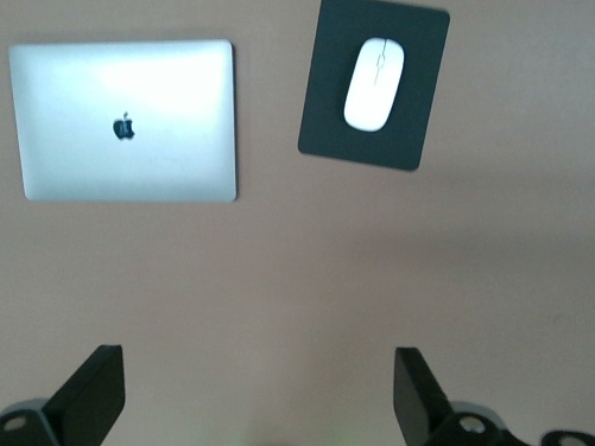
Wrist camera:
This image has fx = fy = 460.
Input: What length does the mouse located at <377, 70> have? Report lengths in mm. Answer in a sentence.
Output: Judging from the image, the mouse located at <377, 70> is about 113 millimetres long.
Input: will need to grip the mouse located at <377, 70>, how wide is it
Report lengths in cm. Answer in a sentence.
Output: For the mouse located at <377, 70>, the width is 5.7 centimetres.
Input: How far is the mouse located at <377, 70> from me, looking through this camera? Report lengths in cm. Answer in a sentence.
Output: The range from the camera to the mouse located at <377, 70> is 56.9 centimetres.
